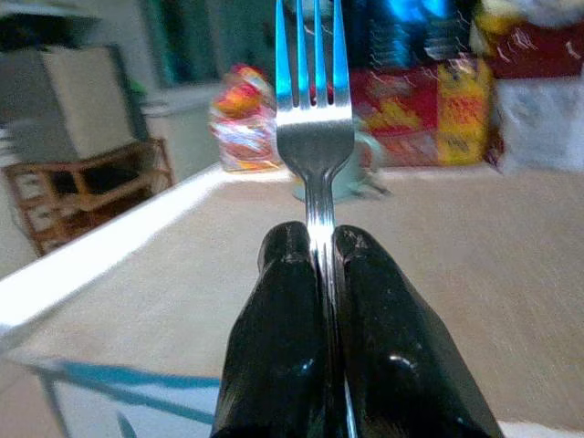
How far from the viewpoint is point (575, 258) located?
22.0 cm

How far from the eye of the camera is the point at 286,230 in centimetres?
9.2

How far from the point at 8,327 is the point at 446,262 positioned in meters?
0.253

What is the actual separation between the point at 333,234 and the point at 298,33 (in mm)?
74

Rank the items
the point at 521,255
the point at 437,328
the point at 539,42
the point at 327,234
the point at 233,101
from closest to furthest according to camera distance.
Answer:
the point at 437,328 → the point at 327,234 → the point at 521,255 → the point at 539,42 → the point at 233,101

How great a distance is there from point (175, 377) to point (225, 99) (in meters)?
0.416

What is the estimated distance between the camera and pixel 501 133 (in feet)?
1.319

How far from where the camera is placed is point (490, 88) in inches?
15.49

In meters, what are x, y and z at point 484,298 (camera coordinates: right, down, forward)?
(0.101, 0.044, 0.192)

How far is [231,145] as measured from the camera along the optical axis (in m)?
0.513

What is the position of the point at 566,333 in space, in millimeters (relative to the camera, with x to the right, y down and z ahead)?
(122, 53, 164)

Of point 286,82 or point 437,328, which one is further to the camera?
point 286,82

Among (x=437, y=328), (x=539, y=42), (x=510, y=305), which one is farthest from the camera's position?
(x=539, y=42)

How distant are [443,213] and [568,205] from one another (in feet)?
0.316

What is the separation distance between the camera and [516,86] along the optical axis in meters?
0.376

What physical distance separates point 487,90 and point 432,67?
63 mm

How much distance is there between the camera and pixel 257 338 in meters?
0.060

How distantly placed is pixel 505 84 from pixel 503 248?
231 mm

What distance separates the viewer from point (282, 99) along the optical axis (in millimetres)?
122

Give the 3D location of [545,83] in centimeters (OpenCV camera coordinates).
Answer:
(24.6, -12.8, 35.7)

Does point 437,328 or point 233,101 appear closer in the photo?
point 437,328

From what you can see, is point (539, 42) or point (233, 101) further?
point (233, 101)

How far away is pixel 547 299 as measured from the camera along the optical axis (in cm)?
18.7
